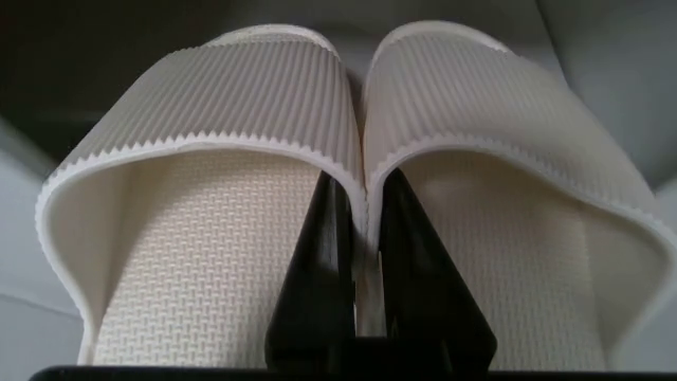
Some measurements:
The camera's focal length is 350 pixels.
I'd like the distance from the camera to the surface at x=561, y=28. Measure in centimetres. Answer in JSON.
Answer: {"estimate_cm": 22.3}
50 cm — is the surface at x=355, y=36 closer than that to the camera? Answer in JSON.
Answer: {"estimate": true}
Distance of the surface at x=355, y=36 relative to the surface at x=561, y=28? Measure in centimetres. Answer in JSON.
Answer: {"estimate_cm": 13.3}
